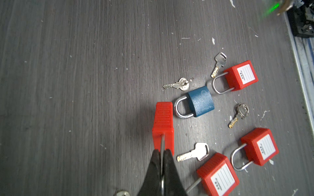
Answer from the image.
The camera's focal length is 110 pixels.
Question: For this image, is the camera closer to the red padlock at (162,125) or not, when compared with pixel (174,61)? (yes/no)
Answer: yes

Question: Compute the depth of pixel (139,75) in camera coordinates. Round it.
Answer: approximately 16cm

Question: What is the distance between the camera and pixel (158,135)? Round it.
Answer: approximately 10cm

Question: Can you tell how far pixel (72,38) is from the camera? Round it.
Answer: approximately 15cm

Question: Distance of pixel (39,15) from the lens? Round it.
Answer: approximately 14cm

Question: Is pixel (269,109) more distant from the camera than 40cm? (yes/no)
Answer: no

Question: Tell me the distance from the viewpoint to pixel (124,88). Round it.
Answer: approximately 15cm

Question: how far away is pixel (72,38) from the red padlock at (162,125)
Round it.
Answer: approximately 16cm

